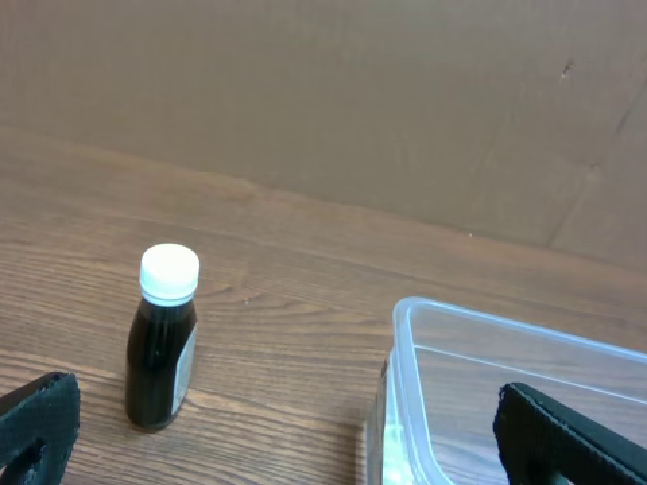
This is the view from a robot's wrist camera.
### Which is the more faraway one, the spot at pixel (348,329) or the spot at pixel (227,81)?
spot at pixel (227,81)

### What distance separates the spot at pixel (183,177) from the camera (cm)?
56.4

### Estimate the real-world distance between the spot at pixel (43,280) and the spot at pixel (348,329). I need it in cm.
25.7

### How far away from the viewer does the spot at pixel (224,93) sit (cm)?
54.5

